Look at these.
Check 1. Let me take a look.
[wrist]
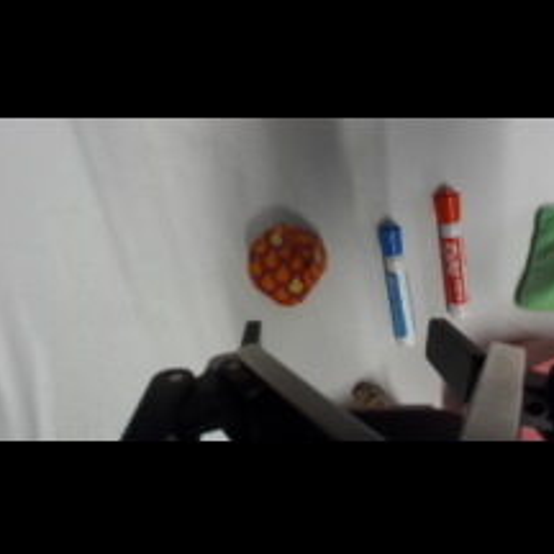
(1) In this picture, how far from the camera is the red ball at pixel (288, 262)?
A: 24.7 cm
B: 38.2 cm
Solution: A: 24.7 cm
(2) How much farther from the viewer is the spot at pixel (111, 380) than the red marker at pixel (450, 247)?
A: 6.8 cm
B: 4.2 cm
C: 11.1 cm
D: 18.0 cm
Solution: A: 6.8 cm
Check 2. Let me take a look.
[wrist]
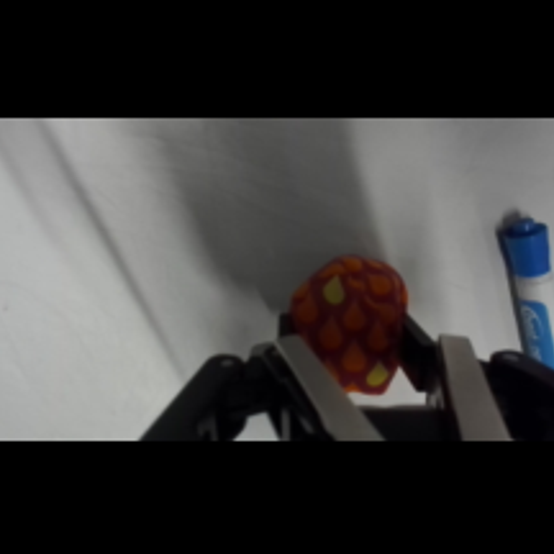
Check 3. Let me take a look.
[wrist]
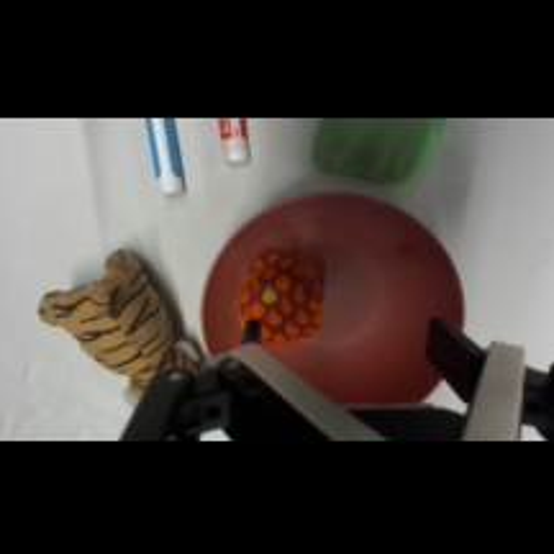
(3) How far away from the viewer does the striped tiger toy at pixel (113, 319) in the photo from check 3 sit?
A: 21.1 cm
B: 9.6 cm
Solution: A: 21.1 cm
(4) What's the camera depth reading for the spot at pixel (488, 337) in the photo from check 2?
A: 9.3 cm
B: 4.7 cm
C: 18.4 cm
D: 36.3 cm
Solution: C: 18.4 cm
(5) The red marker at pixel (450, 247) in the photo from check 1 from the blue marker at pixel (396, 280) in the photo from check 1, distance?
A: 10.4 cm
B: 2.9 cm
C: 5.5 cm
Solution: C: 5.5 cm
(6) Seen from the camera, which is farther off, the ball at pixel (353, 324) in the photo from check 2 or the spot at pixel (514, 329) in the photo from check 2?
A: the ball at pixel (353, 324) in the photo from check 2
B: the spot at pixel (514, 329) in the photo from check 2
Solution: B: the spot at pixel (514, 329) in the photo from check 2
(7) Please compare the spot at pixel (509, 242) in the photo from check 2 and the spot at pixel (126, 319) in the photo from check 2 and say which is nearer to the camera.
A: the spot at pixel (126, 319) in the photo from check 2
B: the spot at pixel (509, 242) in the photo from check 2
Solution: B: the spot at pixel (509, 242) in the photo from check 2
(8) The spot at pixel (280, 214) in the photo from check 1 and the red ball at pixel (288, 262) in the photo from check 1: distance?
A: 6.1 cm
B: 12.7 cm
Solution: A: 6.1 cm
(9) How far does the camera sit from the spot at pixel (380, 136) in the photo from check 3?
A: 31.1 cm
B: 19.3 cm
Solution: B: 19.3 cm
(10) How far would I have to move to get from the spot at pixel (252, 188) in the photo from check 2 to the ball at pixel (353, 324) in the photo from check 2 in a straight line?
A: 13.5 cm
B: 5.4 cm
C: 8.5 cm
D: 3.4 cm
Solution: C: 8.5 cm
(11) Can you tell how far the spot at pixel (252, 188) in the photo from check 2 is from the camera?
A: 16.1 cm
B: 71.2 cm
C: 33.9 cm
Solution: A: 16.1 cm
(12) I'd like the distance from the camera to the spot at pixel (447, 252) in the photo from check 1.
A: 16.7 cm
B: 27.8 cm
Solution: B: 27.8 cm
